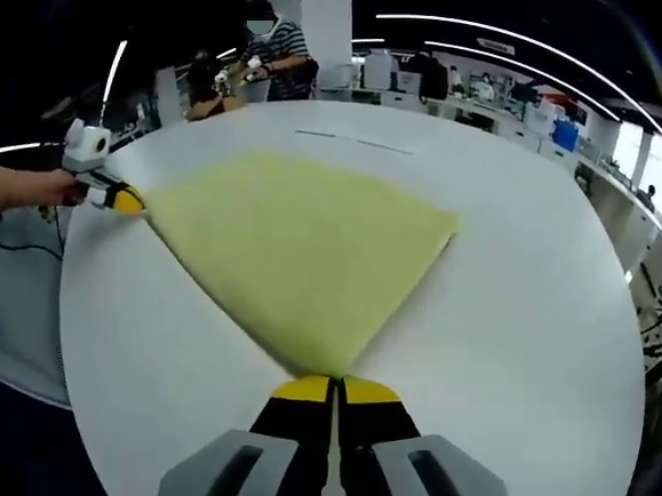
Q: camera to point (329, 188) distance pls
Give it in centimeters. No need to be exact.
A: 26 centimeters
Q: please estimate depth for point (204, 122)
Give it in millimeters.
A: 884 millimeters
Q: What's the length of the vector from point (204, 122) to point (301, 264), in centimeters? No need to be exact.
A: 108 centimeters
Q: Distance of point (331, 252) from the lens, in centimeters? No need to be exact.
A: 18 centimeters
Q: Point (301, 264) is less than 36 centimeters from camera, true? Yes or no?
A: Yes
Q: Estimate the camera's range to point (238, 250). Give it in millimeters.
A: 186 millimeters
